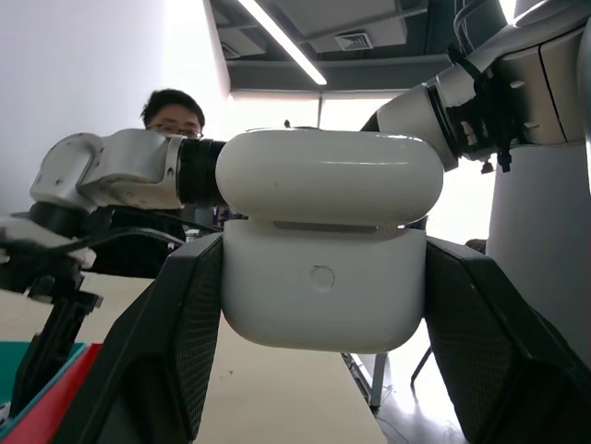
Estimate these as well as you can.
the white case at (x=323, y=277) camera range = 0.086 m
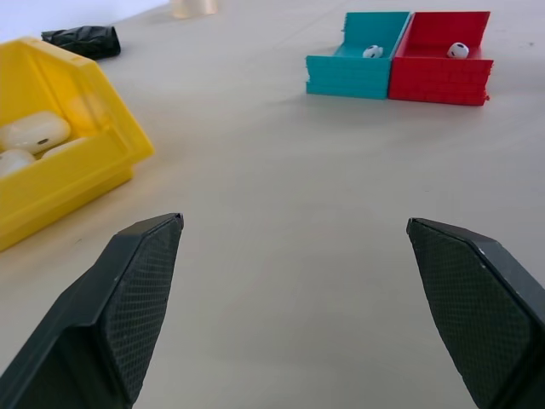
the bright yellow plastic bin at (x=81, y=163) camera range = 0.194 m
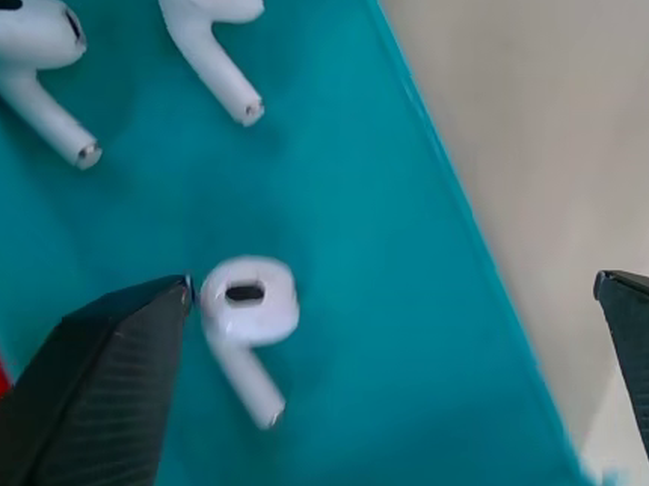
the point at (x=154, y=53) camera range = 0.127 m
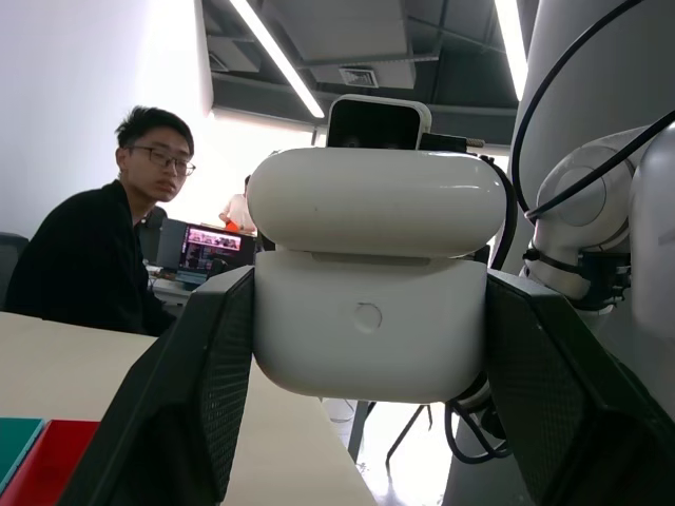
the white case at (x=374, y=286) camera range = 0.087 m
